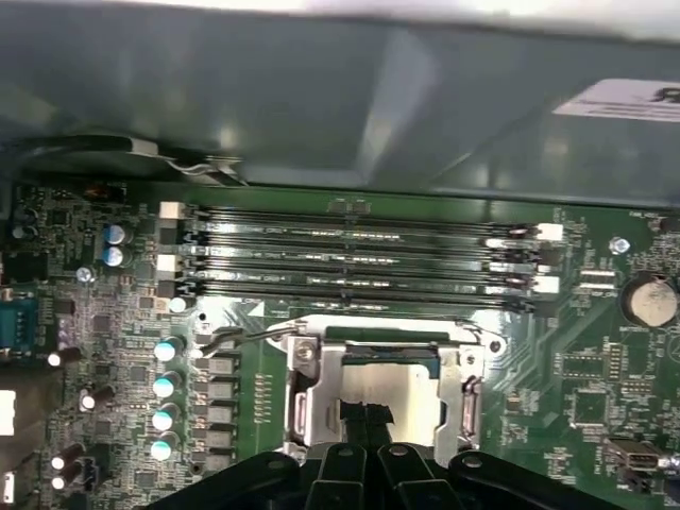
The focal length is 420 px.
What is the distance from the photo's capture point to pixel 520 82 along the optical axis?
6.8 cm

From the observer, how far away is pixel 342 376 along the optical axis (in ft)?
0.572

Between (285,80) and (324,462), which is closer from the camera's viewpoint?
(285,80)

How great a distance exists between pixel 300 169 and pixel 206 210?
44 millimetres

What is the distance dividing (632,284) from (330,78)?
0.174 meters

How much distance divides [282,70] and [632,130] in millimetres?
72

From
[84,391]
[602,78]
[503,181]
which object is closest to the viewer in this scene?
[602,78]

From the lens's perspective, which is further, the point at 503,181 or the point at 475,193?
the point at 475,193

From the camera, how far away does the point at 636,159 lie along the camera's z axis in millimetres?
109

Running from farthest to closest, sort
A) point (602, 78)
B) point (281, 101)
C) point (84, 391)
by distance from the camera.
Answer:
point (84, 391) > point (281, 101) > point (602, 78)

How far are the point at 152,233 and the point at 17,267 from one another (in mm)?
50

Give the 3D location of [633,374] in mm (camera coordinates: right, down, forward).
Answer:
(132, 51, 186)

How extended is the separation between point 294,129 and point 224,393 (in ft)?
0.384

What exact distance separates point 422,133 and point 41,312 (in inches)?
6.89

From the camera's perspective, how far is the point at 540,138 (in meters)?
0.096

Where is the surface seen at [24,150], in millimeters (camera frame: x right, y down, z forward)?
(-89, -32, 119)

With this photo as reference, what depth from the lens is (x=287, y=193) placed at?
7.03 inches

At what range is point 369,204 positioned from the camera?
17.9 centimetres

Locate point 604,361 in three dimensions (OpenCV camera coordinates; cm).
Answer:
(11.8, 4.5, 18.6)

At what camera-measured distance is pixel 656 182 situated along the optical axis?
13.7 centimetres

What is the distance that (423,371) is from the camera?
0.175 metres

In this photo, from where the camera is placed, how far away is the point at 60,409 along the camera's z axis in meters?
0.180

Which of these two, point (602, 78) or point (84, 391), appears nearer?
point (602, 78)
